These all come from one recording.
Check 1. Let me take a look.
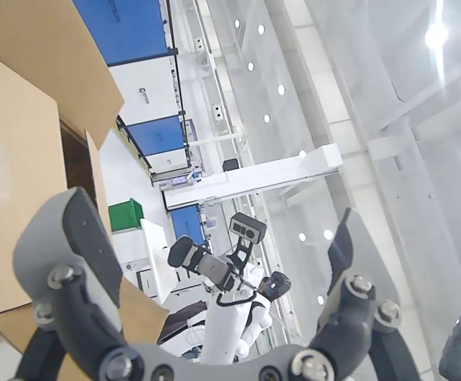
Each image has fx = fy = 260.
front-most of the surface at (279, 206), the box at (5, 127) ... box at (5, 127)
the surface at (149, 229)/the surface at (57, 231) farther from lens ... surface at (149, 229)
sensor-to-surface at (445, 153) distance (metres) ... 3.8
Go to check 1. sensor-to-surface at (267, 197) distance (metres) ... 6.8
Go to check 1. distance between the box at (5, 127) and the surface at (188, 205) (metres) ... 6.5
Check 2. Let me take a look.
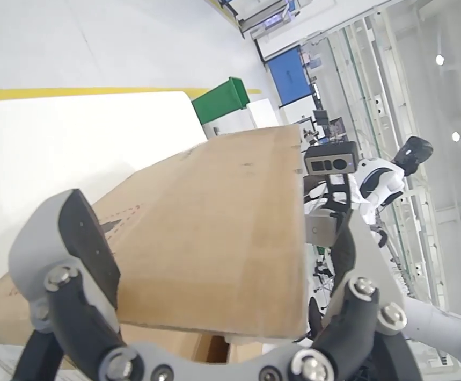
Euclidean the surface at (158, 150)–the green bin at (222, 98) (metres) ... 1.6
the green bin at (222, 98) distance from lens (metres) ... 2.0
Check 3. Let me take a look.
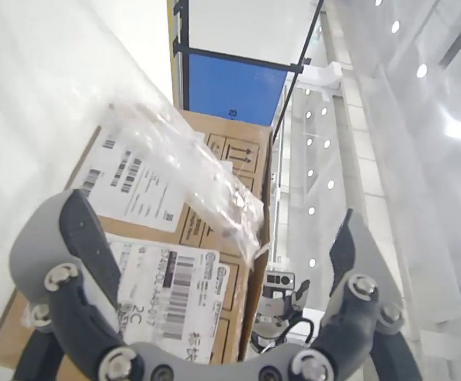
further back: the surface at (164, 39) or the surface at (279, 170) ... surface at (279, 170)
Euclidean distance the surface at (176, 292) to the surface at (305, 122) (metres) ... 8.3
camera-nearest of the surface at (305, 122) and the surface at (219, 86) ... surface at (219, 86)
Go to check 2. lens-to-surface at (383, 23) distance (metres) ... 5.1
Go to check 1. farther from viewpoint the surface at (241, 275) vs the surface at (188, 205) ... surface at (188, 205)
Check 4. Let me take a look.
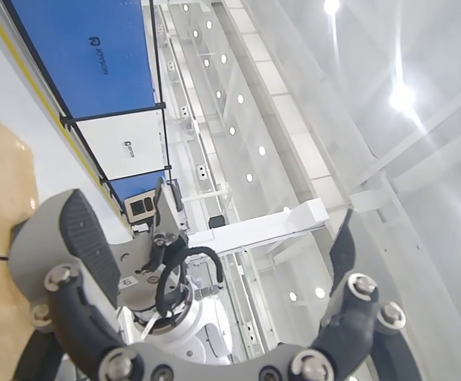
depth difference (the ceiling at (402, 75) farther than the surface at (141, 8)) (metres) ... 1.8
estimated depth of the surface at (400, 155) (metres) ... 4.2
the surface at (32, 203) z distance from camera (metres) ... 0.2
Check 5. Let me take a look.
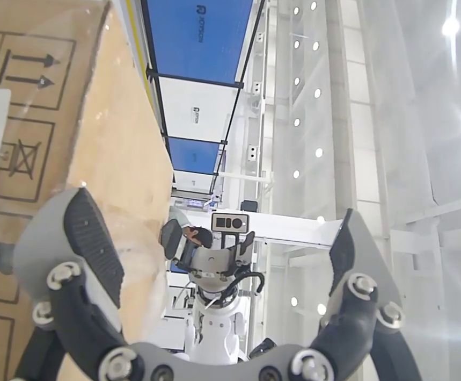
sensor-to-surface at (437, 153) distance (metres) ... 4.0
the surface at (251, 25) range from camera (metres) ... 2.4
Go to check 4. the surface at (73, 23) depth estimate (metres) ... 1.9
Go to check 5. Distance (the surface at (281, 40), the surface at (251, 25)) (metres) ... 5.4
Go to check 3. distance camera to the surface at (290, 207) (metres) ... 6.8
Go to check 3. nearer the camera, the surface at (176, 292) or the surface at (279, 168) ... surface at (176, 292)
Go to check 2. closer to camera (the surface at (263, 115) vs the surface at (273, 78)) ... surface at (263, 115)
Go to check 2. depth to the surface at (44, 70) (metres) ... 1.0
